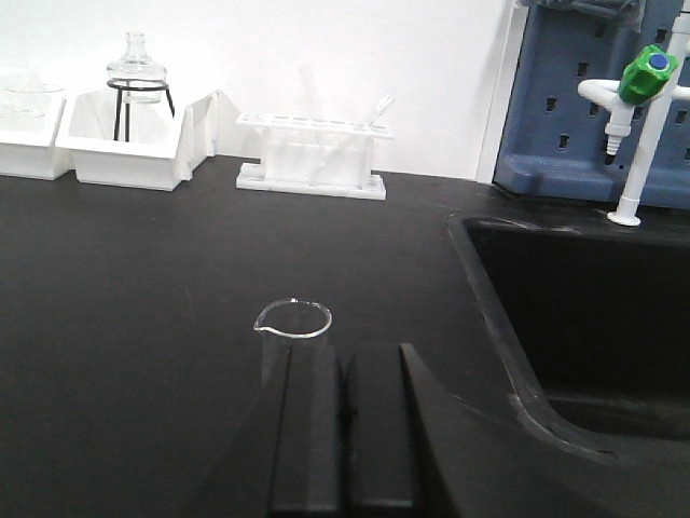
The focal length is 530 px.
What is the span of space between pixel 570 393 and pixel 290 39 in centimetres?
70.7

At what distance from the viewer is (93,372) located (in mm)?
384

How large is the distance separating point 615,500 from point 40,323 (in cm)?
43.0

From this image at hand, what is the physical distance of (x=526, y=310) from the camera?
30.98 inches

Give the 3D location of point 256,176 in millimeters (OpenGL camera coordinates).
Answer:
(-129, 97, -799)

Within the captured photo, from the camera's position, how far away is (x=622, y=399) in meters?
0.833

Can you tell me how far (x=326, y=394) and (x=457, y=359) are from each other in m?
0.364

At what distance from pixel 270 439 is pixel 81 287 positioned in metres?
0.462

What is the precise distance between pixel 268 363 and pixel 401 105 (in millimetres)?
631

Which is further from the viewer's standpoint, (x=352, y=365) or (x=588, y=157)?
(x=588, y=157)

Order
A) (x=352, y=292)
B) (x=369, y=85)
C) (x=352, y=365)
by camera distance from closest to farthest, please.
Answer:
(x=352, y=365)
(x=352, y=292)
(x=369, y=85)

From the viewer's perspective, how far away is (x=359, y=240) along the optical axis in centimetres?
64.3

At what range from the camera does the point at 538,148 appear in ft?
2.885

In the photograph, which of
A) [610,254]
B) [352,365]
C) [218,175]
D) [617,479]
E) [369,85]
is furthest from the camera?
[369,85]

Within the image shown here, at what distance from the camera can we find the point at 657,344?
801 mm

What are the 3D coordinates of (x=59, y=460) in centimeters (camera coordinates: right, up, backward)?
(-16.3, -12.7, -31.2)

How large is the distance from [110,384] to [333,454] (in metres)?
0.340

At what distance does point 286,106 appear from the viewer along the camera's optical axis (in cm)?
89.2

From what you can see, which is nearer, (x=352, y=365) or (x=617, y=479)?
(x=352, y=365)

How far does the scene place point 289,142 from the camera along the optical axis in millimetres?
774

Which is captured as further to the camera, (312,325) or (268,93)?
(268,93)

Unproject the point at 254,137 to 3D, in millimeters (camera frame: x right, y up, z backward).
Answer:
(-149, 178, -917)

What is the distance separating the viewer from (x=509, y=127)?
0.870 m
